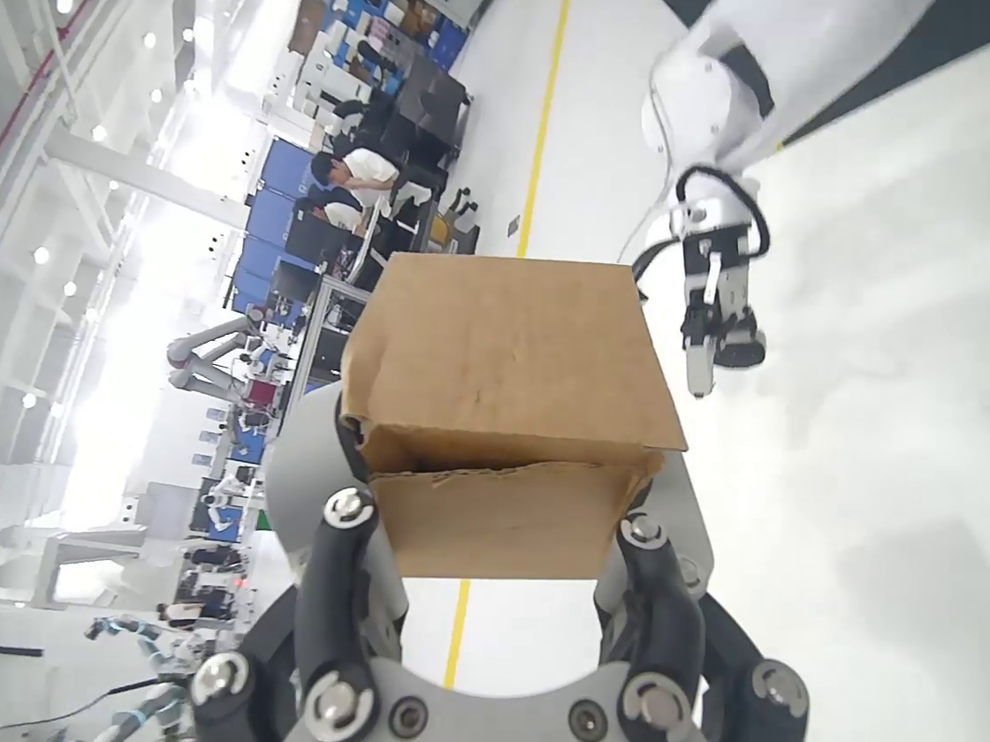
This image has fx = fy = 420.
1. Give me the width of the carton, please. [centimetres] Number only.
8.0
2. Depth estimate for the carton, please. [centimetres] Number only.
10.4
